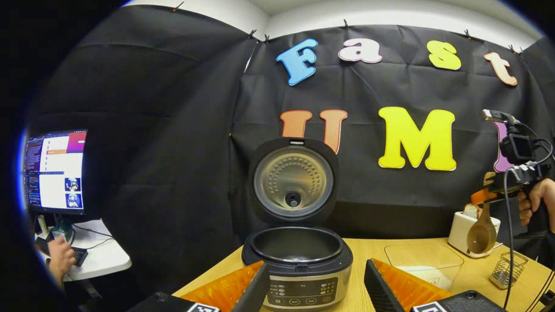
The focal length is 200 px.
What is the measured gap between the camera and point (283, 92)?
3.230 ft

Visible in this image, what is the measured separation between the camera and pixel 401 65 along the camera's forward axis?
674 mm

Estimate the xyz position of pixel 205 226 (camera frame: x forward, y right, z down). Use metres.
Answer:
(0.851, -0.372, 0.369)

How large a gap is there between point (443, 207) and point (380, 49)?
2.951ft

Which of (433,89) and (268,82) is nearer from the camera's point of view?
(433,89)

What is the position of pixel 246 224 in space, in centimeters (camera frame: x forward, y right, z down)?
(90.2, -16.4, 37.3)

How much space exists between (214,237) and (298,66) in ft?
3.591

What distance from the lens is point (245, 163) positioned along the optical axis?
947 mm

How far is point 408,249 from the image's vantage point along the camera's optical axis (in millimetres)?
503

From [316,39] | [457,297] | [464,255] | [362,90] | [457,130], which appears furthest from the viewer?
[316,39]

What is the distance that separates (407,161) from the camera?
63.0 centimetres

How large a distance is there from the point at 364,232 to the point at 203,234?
757mm

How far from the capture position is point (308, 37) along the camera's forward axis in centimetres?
98.0

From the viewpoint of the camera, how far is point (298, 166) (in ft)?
1.471

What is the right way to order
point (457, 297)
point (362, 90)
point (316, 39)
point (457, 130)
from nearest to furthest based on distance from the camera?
1. point (457, 297)
2. point (457, 130)
3. point (362, 90)
4. point (316, 39)

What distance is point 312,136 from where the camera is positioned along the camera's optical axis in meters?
0.853

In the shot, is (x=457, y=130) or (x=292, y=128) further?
(x=292, y=128)

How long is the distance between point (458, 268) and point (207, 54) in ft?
4.954

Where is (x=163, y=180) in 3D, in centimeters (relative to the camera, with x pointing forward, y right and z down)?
(77.3, -53.2, 10.1)

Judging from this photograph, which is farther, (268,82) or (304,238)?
(268,82)

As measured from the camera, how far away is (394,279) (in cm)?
8.2

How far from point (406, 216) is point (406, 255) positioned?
0.206 metres

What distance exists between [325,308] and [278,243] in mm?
195
